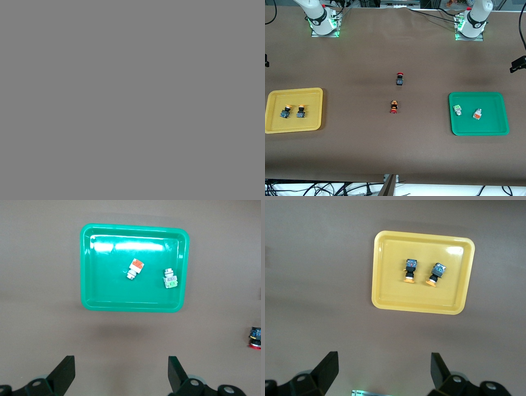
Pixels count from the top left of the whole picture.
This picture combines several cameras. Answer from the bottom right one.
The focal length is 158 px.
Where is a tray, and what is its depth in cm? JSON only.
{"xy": [377, 273], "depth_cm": 55.5}
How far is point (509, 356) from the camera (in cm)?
63.6
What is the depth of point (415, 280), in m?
0.577
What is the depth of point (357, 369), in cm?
65.9
